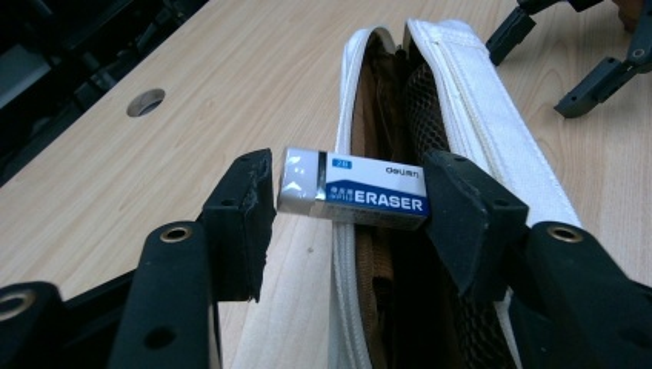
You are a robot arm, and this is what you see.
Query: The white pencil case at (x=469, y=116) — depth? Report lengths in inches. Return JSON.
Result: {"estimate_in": 5.3}
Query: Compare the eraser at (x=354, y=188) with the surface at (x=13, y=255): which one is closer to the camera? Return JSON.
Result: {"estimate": "eraser at (x=354, y=188)"}
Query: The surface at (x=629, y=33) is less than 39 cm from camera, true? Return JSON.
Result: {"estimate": true}
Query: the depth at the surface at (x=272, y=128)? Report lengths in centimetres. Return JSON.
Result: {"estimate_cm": 30.4}
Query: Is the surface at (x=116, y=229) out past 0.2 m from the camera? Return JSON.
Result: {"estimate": true}
